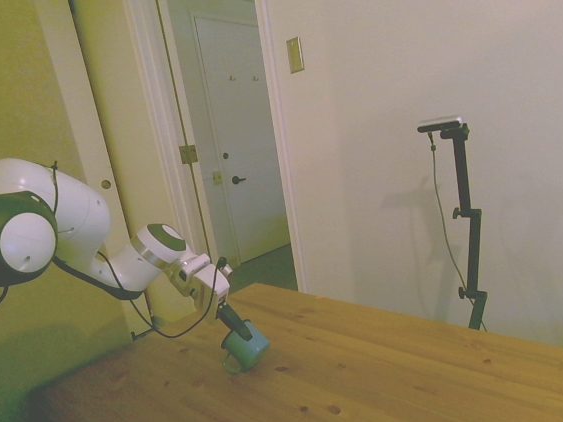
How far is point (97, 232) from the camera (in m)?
0.63
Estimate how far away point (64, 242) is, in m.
0.60
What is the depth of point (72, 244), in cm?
61.2
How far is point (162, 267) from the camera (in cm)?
83.7
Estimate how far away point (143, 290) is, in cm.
84.5
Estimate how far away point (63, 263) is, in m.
0.66
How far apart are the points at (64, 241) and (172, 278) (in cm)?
31.3
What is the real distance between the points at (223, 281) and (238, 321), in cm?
10.8
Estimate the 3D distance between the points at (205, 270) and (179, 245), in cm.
8.1
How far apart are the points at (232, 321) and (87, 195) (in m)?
0.40
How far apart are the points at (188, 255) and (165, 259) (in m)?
0.08
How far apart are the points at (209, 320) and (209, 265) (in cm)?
17.3
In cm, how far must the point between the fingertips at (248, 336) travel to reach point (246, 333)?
1.4
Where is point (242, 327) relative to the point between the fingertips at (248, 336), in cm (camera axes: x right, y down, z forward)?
-1.2, -2.2, -0.8
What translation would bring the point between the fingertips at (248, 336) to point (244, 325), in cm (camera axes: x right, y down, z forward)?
-0.8, -2.6, -0.5
